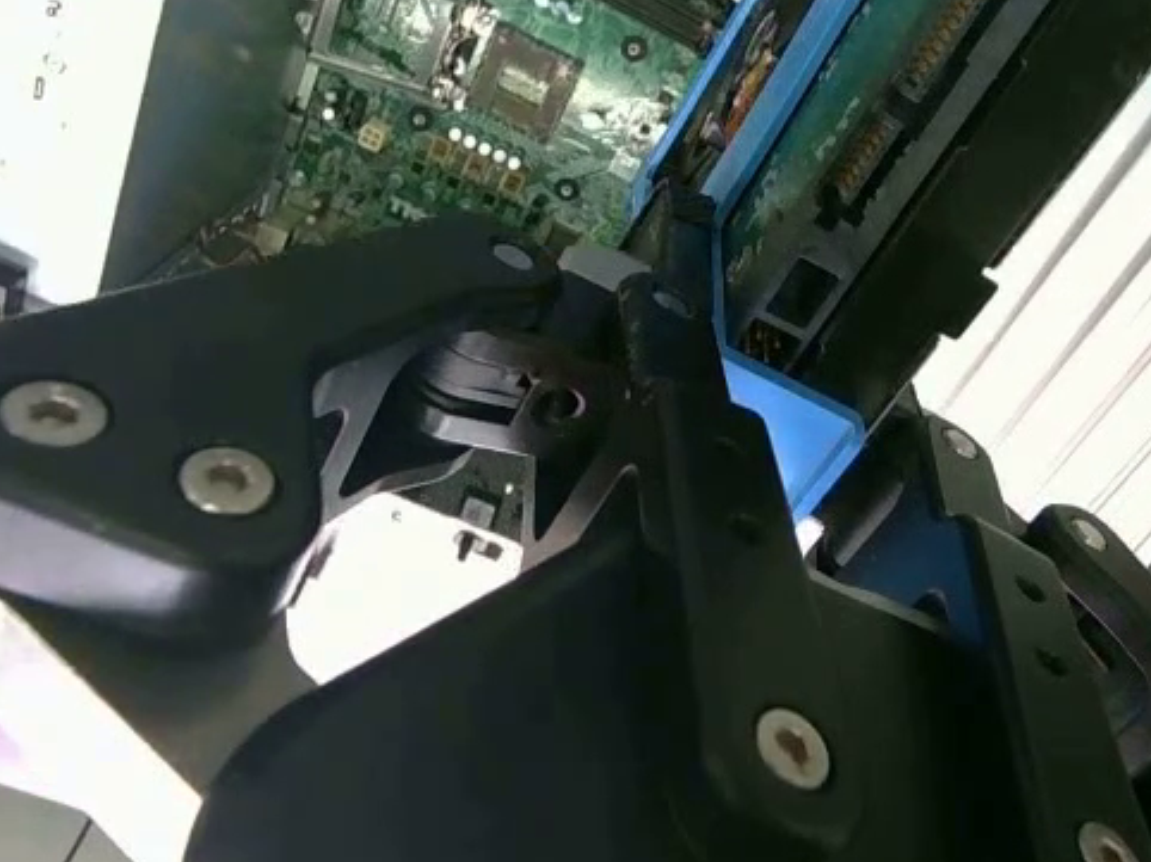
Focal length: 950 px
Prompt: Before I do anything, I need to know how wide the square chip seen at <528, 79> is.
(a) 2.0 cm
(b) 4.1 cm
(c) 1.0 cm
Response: (b)

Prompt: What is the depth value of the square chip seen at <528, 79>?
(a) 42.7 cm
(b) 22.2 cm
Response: (a)

